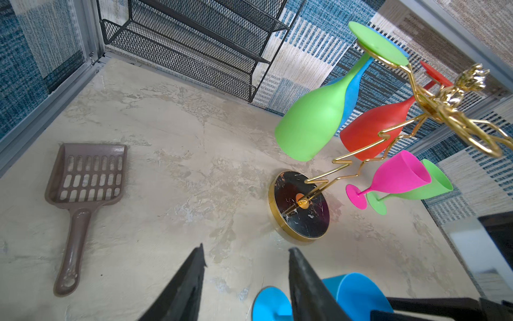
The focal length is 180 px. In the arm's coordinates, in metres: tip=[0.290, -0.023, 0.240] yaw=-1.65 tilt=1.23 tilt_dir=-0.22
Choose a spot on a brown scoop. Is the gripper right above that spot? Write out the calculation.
Brown scoop: pixel (83, 178)
Going straight down, the gripper lands at: (182, 303)
Offset right in the picture: about -0.182 m
Offset up in the picture: about 0.138 m
Picture right, in the arm's axes = (cos(yaw), sin(yaw)) = (cos(-1.65), sin(-1.65)) = (-0.079, -0.997)
Picture up, in the arm's axes = (-sin(yaw), cos(yaw)) = (0.997, -0.079)
Move = offset right * picture right + offset up * picture up = -0.182 * (-0.079, -0.997) + 0.138 * (0.997, -0.079) = (0.152, 0.171) m
Target = tip + move = (0.290, -0.023) + (0.152, 0.171) = (0.442, 0.148) m
Distance to move = sqrt(0.152^2 + 0.171^2) = 0.229 m
Lined up (within 0.02 m)? 0.229 >= 0.02, so no
